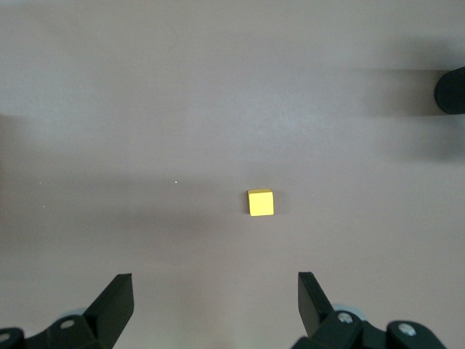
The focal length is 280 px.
width of the yellow block?
A. 3.0 cm B. 4.9 cm C. 8.1 cm D. 1.8 cm
B.
How far does the camera sit from the yellow block?
A. 126.4 cm B. 28.0 cm C. 13.2 cm D. 59.5 cm
D.
